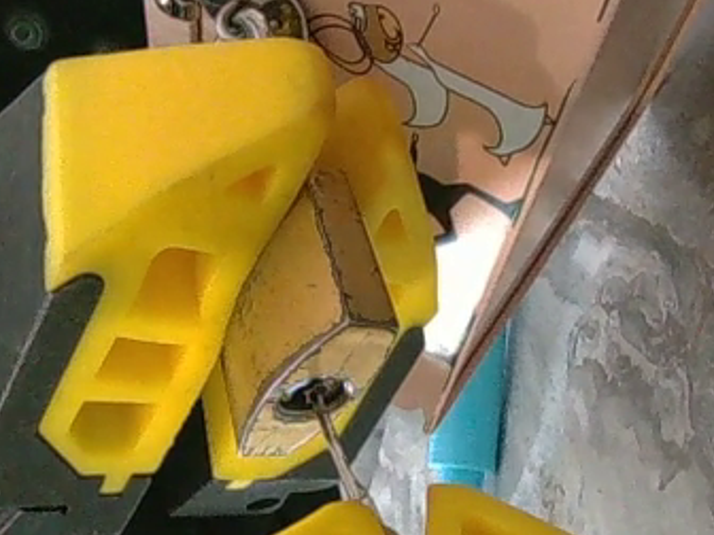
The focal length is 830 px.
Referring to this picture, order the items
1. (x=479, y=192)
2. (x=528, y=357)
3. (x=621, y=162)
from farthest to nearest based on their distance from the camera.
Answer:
(x=528, y=357), (x=621, y=162), (x=479, y=192)

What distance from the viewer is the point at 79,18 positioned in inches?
7.00

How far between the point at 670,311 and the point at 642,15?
179 mm

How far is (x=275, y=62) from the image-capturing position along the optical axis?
0.337 ft

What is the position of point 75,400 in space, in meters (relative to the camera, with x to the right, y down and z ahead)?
(-0.036, 0.017, 0.108)

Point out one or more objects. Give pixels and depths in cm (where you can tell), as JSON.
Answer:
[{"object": "small brass padlock", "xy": [317, 321], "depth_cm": 9.4}, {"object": "thin metal key", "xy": [345, 472]}]

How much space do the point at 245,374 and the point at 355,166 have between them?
30 millimetres

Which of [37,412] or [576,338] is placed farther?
[576,338]

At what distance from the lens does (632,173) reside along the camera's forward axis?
317 millimetres

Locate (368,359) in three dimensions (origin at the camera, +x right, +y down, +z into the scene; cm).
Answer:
(0.1, 1.1, 9.9)

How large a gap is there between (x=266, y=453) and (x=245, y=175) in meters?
0.037

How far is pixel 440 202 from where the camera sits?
0.137m

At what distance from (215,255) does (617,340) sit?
0.229m

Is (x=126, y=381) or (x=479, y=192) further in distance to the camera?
(x=479, y=192)

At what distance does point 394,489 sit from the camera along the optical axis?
58.3 cm

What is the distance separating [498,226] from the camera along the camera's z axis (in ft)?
0.435

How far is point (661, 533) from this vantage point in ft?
0.809

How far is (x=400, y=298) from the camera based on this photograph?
4.64 inches
